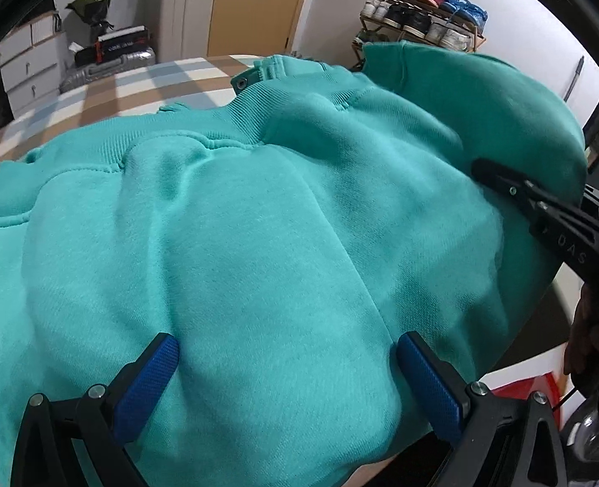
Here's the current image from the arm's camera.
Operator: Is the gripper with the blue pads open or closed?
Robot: It is open, with its two fingers wide apart.
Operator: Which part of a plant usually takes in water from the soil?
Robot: The roots
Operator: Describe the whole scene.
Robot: A teal sweatshirt fills most of the view, with two blue-padded gripper fingers at the bottom and another black gripper at the right. Behind it are a surface with a checked cover, white drawers and a rack of shoes.
Operator: How far off is the spot at pixel (338, 455) from whoever took this picture?
Robot: around 6.9 cm
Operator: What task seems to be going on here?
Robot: Handling a garment, perhaps to fold it
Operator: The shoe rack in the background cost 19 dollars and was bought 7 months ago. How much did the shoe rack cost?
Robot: 19 dollars
